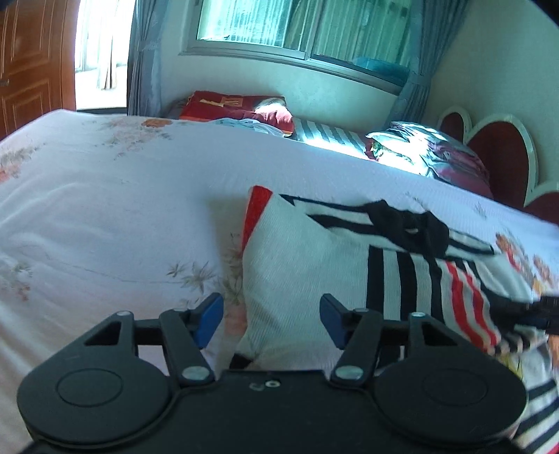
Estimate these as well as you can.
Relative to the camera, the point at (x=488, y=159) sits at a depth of 117.1 cm.
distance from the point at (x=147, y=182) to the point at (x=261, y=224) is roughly 16.7 cm
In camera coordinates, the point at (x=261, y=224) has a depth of 25.7 cm.
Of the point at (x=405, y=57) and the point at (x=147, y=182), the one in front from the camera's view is the point at (x=147, y=182).
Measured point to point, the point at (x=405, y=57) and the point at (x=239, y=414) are 235.8 cm apart.
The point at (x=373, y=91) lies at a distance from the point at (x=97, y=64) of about 353.8 cm.
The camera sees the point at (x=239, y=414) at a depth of 4.7 cm.
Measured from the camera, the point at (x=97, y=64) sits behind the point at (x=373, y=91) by 78.8 cm.
